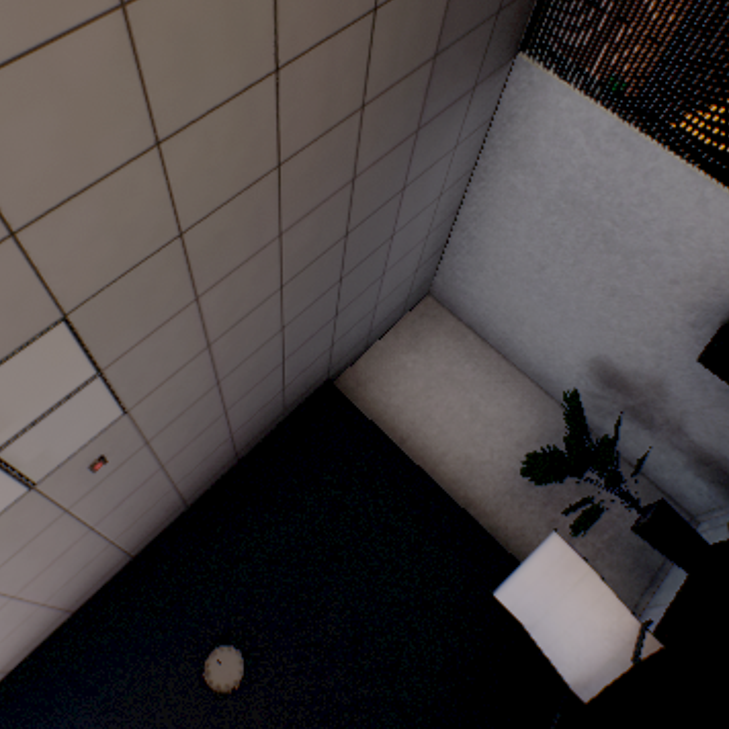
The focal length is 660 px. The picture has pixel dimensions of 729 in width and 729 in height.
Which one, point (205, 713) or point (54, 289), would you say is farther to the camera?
point (205, 713)

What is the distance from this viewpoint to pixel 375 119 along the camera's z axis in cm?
294

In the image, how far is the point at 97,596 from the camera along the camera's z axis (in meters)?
4.89

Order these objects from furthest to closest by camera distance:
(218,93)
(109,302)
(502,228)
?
1. (502,228)
2. (109,302)
3. (218,93)

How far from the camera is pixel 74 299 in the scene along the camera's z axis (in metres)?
2.22

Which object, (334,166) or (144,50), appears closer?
(144,50)

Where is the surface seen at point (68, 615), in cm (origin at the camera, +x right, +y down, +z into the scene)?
(-205, 170, 476)

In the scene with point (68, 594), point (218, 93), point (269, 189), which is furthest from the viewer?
point (68, 594)

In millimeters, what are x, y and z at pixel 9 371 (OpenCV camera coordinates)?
(-1215, 15, 2235)

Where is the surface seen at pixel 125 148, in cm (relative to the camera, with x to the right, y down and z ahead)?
(-71, -65, 187)

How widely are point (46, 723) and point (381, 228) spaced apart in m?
3.90

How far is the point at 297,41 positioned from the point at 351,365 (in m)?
4.03

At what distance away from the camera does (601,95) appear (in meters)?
3.53

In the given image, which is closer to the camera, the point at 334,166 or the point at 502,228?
the point at 334,166

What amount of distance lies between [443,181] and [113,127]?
2887 millimetres

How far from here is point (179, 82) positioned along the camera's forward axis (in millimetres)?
1836

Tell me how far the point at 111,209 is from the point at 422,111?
1.87 m

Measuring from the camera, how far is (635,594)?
18.0ft

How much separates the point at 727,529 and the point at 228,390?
12.6 feet

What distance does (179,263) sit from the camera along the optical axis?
2554mm

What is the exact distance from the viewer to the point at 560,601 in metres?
3.34

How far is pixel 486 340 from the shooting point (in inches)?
244

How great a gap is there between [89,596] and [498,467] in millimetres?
3305
